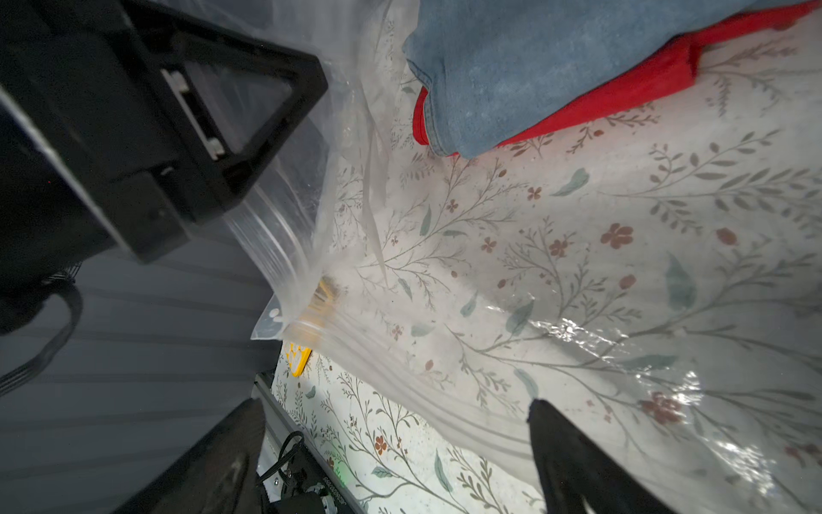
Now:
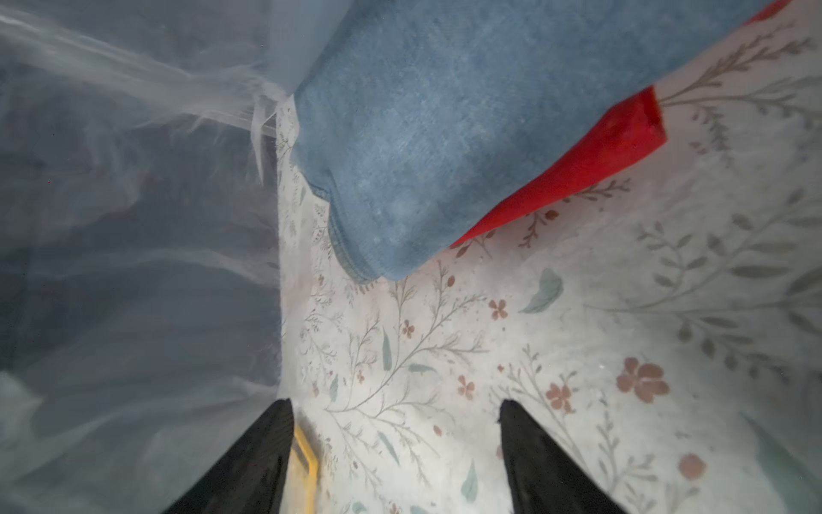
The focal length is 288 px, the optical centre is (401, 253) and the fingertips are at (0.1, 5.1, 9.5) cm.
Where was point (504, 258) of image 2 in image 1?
[552, 160]
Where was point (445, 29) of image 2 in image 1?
out of view
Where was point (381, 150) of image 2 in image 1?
[500, 45]
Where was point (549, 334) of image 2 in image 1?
[566, 210]
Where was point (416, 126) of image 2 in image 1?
[537, 31]
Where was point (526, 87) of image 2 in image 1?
[628, 13]
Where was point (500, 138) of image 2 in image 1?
[598, 45]
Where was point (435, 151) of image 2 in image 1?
[546, 50]
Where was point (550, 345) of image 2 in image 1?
[564, 216]
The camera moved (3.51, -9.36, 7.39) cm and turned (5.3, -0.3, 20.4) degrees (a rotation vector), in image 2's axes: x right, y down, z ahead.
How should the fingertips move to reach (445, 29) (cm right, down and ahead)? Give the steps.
In image 1: out of view, so can't triangulate
Depth by eye ≈ 13.2 cm
Right of the camera ≈ 2.0 cm
Down from the camera ≈ -9.6 cm
Offset = (right, down, depth) - fingertips = (2.0, -9.6, 13.2) - (0.1, 5.1, 9.5) = (1.9, -14.7, 3.7) cm
Between the fingers? no
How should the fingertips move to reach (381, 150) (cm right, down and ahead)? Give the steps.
In image 1: (500, 45)
Lens distortion: small, but non-square pixels can throw off triangulation
Depth by eye ≈ 16.3 cm
Right of the camera ≈ -1.1 cm
Down from the camera ≈ -5.4 cm
Offset = (right, down, depth) - fingertips = (-1.1, -5.4, 16.3) - (0.1, 5.1, 9.5) = (-1.2, -10.5, 6.8) cm
Between the fingers? no
